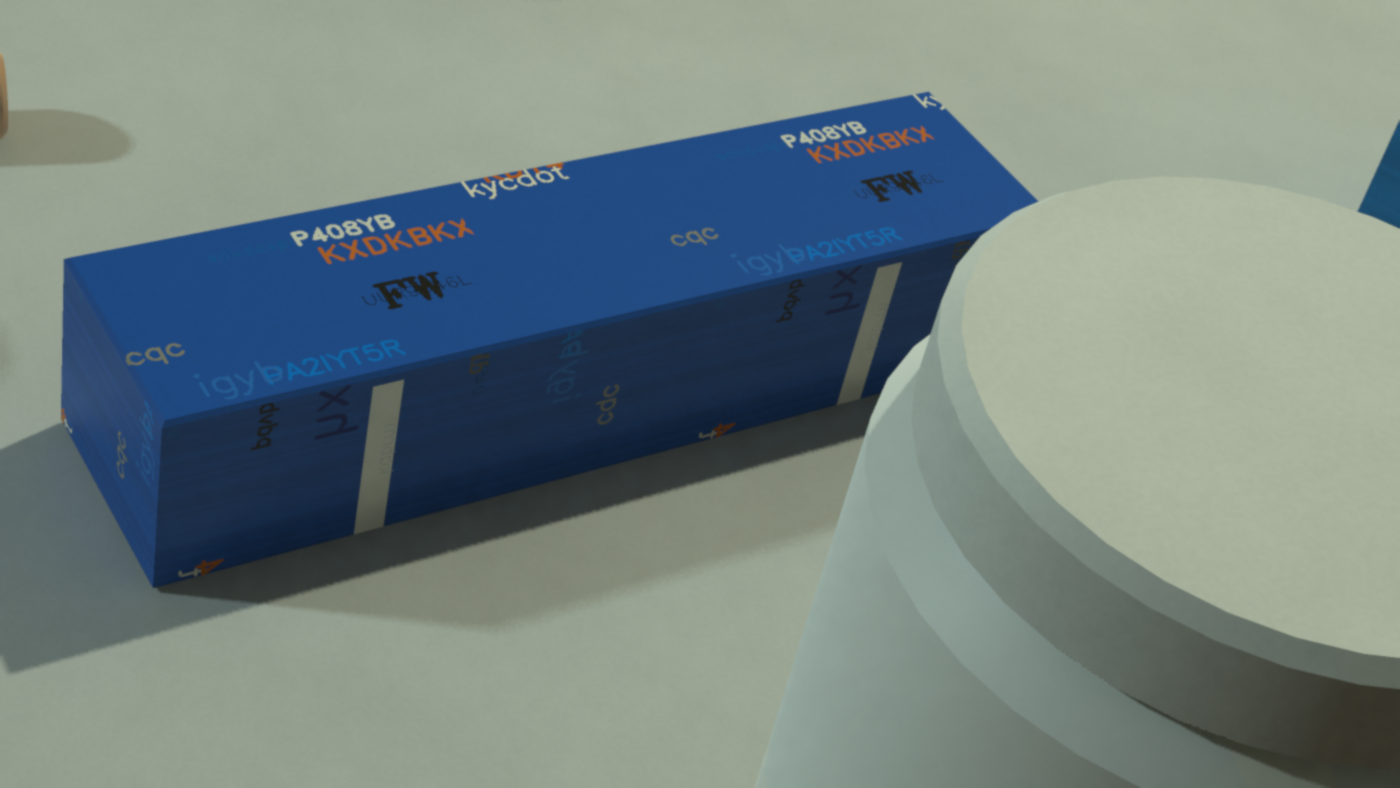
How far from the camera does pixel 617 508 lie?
1.416 ft

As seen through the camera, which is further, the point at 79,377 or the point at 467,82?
the point at 467,82

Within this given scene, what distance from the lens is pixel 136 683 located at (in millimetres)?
381

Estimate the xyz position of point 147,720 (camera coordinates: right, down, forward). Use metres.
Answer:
(-0.087, 0.051, 0.375)

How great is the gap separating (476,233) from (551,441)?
3.9cm

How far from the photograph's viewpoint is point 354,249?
0.41 m

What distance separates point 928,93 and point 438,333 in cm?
13.4

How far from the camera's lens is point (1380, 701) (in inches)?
8.62

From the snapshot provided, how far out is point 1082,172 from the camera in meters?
0.54

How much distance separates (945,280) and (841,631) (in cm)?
20.5

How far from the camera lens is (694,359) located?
431 millimetres

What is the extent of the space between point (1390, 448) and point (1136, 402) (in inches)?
1.05

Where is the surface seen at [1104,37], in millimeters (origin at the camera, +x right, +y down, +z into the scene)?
(100, -88, 590)

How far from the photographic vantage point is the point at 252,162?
19.21 inches

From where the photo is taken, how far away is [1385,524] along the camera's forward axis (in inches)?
9.14

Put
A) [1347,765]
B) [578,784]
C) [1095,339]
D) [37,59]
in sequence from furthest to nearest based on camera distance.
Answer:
[37,59] → [578,784] → [1095,339] → [1347,765]

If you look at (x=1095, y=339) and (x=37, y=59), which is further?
(x=37, y=59)
